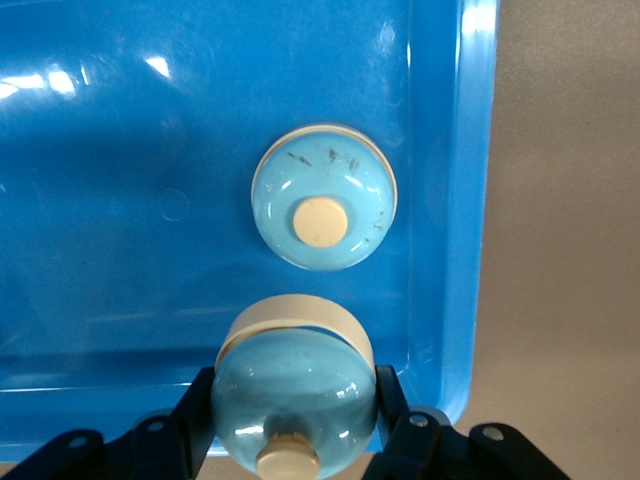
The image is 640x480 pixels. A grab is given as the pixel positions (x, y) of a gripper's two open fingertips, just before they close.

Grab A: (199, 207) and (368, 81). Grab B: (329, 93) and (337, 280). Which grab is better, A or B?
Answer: B

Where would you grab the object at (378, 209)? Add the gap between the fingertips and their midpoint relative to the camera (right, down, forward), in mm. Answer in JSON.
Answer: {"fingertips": [[241, 248], [414, 139]], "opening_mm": 89, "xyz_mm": [0, -19, 168]}

